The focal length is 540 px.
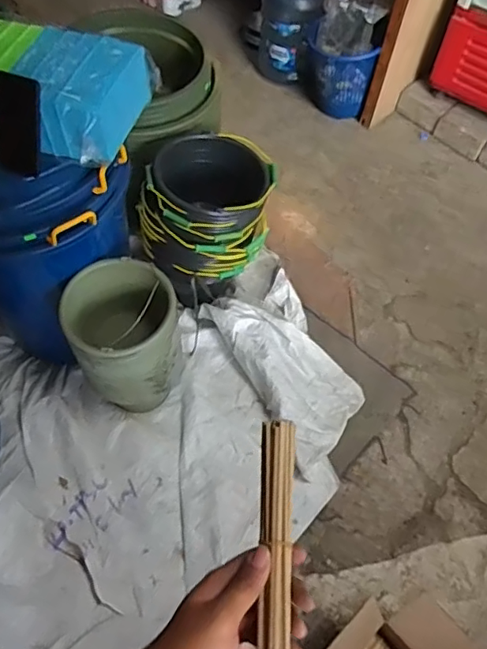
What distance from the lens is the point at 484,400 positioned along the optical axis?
59.26 inches

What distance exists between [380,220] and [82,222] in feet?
3.671

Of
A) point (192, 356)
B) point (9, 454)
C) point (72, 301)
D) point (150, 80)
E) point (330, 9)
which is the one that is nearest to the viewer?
point (150, 80)

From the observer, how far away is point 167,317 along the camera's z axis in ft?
3.745

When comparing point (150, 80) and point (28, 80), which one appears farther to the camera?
point (150, 80)

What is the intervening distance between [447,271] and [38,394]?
127.8 centimetres

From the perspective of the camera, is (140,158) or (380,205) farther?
(380,205)

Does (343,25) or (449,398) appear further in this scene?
(343,25)

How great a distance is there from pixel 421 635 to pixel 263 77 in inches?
79.05

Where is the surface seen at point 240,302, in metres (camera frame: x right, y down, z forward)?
(-0.009, -0.061, 1.524)

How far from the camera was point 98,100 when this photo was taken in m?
0.895

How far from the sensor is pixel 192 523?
1287mm

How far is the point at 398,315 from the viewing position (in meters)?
1.655

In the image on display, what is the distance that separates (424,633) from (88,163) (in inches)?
43.54

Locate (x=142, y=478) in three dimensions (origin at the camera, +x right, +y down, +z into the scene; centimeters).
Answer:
(-24.7, 37.6, 131.6)

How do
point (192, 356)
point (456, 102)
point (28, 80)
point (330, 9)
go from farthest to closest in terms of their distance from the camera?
1. point (456, 102)
2. point (330, 9)
3. point (192, 356)
4. point (28, 80)

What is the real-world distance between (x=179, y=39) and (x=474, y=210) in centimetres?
111.1

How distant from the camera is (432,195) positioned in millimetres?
1907

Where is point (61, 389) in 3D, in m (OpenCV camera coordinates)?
(-0.476, 0.171, 1.407)

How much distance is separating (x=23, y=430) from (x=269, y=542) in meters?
1.077

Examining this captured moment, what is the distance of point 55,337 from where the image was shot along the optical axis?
140.2 cm

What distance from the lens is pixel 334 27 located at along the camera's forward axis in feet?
6.070

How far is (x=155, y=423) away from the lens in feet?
4.592
